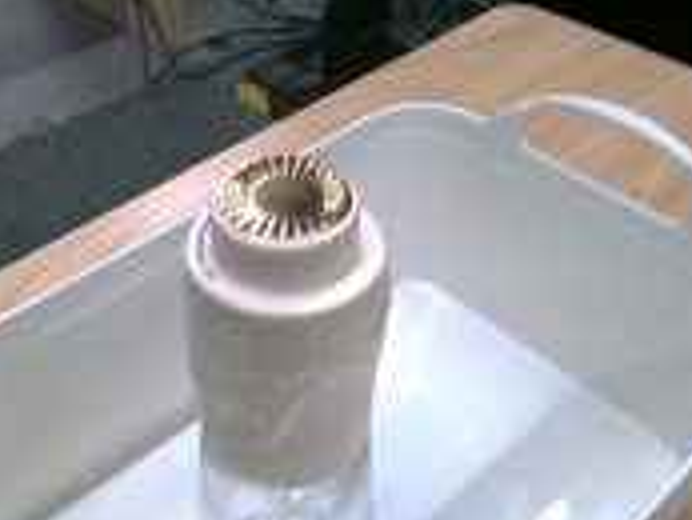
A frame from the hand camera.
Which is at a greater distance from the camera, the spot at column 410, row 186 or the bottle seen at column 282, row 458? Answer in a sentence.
The spot at column 410, row 186 sits farther back.
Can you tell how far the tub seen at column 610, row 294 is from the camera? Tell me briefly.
344mm from the camera.
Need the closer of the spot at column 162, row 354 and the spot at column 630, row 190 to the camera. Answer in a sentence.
The spot at column 162, row 354 is nearer the lens.
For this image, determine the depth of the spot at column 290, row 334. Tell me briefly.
176mm.
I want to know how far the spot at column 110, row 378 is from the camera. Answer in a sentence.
Its depth is about 310mm.
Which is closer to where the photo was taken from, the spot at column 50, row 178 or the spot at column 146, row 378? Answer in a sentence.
The spot at column 146, row 378 is closer.
